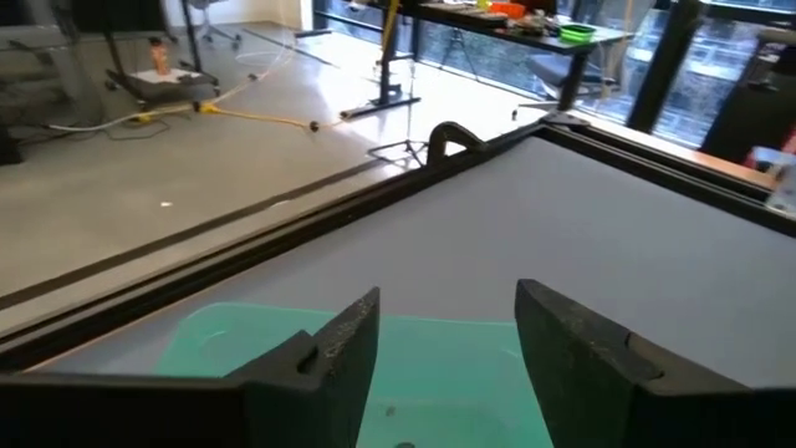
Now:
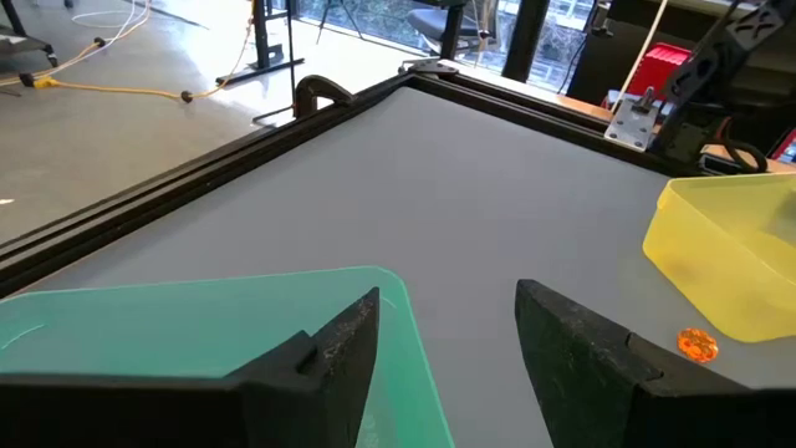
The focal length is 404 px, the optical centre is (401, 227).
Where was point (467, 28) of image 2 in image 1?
[589, 74]
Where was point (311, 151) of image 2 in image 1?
[441, 194]
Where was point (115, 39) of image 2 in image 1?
[264, 75]
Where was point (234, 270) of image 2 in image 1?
hidden
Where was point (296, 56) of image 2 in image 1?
[414, 95]
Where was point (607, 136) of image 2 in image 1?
[770, 206]
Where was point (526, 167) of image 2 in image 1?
[667, 232]
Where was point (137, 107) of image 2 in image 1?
[273, 133]
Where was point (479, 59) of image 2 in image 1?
[596, 104]
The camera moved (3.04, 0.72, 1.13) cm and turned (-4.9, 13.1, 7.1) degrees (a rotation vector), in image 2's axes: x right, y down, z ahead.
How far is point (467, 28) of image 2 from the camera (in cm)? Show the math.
In image 1: (589, 74)
Lens distortion: small
Corrected for the turn = (589, 74) rotated by (4.9, -13.1, -7.1) degrees = (470, 30)
Parallax in x = 470 - 467 = 3 px, too small to triangulate
Depth by eye ≈ 224.8 cm
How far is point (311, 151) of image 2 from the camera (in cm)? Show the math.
In image 1: (441, 194)
Lens distortion: small
Corrected for the turn = (441, 194) rotated by (4.9, -13.1, -7.1) degrees = (342, 160)
Parallax in x = 342 - 311 = 31 px
Pixels from centre = 342 - 401 = -59 px
Depth = (focal length * move right - pixels from centre * move ahead) / parallax = (404 * 3.04 - (-59) * 1.13) / 31 = (1228.16 - (-66.67)) / 31 = 1294.83 / 31 = 41.8 cm
